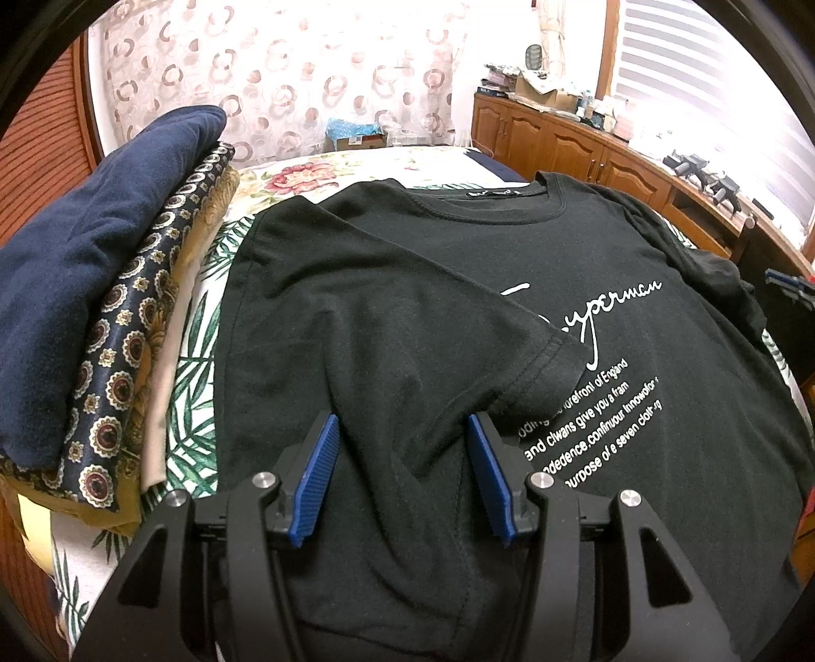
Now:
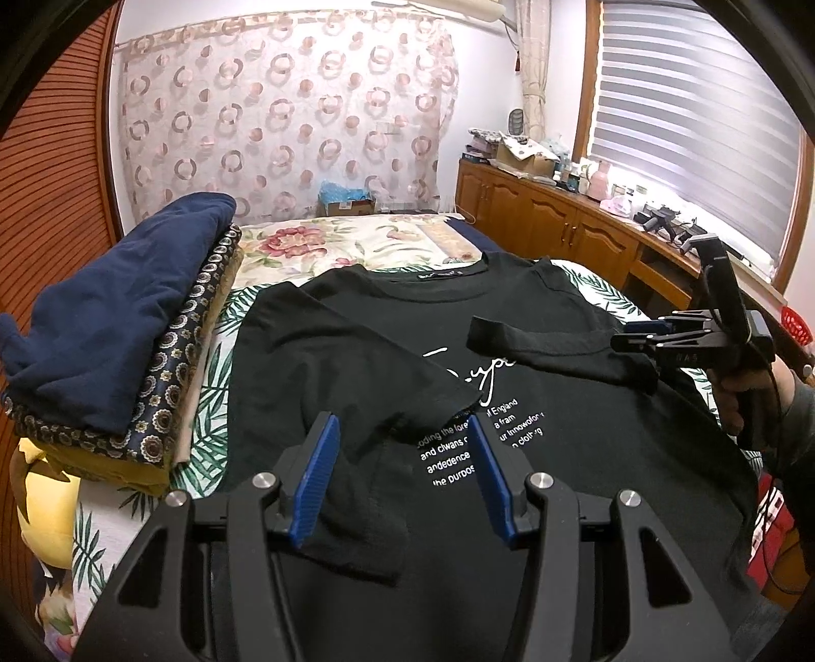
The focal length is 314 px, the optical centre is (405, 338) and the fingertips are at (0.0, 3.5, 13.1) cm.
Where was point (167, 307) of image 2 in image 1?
[113, 247]
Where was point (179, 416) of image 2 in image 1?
[139, 415]
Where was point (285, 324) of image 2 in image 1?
[294, 254]
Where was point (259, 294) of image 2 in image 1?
[256, 218]
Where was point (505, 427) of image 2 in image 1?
[620, 400]
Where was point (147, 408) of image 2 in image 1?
[82, 419]
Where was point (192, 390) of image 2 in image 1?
[162, 368]
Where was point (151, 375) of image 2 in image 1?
[87, 360]
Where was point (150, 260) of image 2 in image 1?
[100, 190]
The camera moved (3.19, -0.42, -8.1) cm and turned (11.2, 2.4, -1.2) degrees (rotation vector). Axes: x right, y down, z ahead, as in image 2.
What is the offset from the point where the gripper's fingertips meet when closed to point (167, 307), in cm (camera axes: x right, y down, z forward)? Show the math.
Match in image 1: (113, 247)
Lens distortion: too large to triangulate
Depth by eye ~ 16.6 cm
Right of the camera ~ -16.0 cm
Down from the camera ~ -2.1 cm
Offset = (right, down, depth) - fingertips = (-16.0, -2.1, 16.6) - (0.0, 3.5, 13.1) = (-16.0, -5.6, 3.5) cm
If I closed now, would that point be between the fingertips? no
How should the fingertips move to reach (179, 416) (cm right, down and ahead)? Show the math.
Match in image 1: (139, 415)
Lens distortion: too large to triangulate
Depth by eye ~ 15.8 cm
Right of the camera ~ -14.5 cm
Down from the camera ~ 5.1 cm
Offset = (right, down, depth) - fingertips = (-14.5, 5.1, 15.8) - (0.0, 3.5, 13.1) = (-14.5, 1.6, 2.7) cm
If I closed now, would that point be between the fingertips? no
